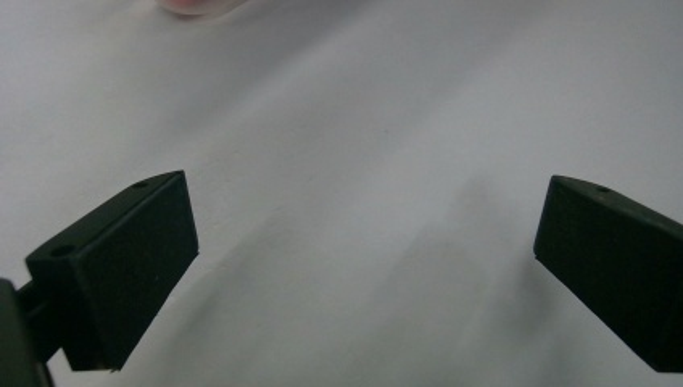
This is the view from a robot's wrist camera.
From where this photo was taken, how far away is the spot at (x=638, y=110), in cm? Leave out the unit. 13.5
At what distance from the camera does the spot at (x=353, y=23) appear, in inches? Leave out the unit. 6.2
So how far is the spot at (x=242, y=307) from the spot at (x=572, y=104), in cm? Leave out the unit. 14.4
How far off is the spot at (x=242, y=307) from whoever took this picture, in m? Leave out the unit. 0.108
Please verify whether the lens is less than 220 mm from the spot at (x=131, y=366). Yes.
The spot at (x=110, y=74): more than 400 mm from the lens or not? No.
